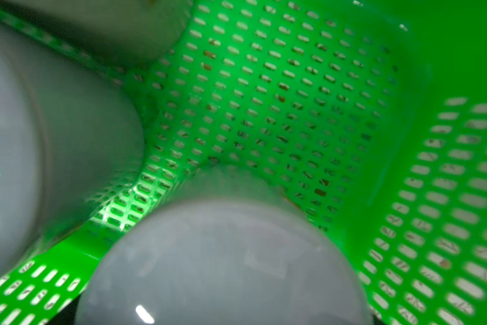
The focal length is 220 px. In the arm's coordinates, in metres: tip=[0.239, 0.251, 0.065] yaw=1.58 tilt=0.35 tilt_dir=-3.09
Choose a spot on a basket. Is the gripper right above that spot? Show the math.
Basket: at (353, 88)
Spot straight below the gripper: (216, 241)
Gap right in the picture ≈ 0.082 m
Gap up in the picture ≈ 0.093 m
Picture right, in the arm's axes = (cos(yaw), sin(yaw)) = (cos(1.58), sin(1.58)) = (-0.009, 1.000)
Picture up, in the arm's axes = (-sin(yaw), cos(yaw)) = (-1.000, -0.009)
Move = gap right × picture right + gap up × picture up = 0.082 × (-0.009, 1.000) + 0.093 × (-1.000, -0.009) = (-0.094, 0.081) m
New position = tip + move = (0.239, 0.251) + (-0.094, 0.081) = (0.145, 0.332) m
Length of the move = √((-0.094)² + 0.081²) = 0.124 m
Lined up (within 0.02 m)? 0.124 ≥ 0.02, so no
